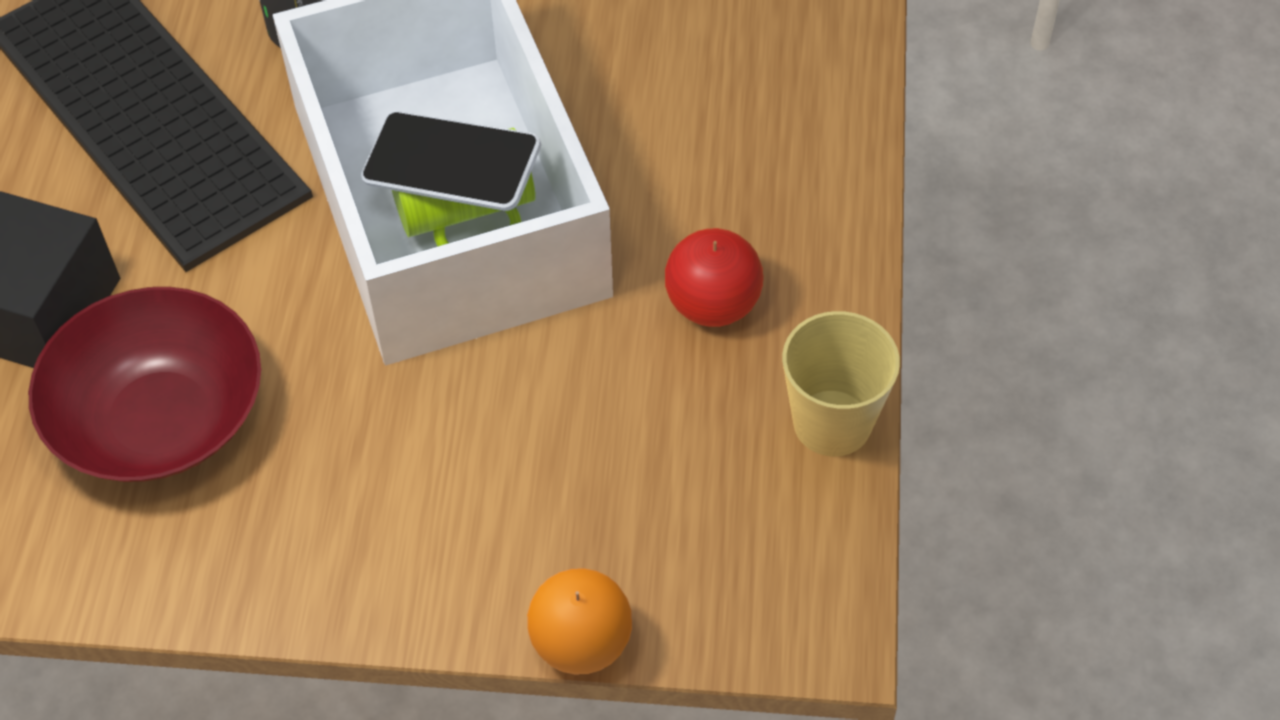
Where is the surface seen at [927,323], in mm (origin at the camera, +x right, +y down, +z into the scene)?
(390, -50, 2621)

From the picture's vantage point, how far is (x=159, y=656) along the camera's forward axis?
1.462m

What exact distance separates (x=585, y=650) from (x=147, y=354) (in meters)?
0.471

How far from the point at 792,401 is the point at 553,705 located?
93.1 cm

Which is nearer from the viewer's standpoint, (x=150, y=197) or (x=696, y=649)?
(x=696, y=649)

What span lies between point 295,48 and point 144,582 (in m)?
0.467

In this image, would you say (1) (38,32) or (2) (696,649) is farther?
(1) (38,32)

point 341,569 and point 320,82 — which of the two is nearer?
point 341,569

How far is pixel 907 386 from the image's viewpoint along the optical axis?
2.565 metres

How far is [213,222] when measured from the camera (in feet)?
5.443

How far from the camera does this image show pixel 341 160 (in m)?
1.713

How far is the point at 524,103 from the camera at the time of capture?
5.584ft

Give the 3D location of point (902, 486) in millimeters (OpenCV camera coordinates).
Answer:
(337, 163, 2480)

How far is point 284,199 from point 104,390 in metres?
0.231

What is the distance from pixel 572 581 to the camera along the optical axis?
4.610 ft

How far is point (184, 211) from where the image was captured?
166.9cm

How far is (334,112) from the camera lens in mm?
1745
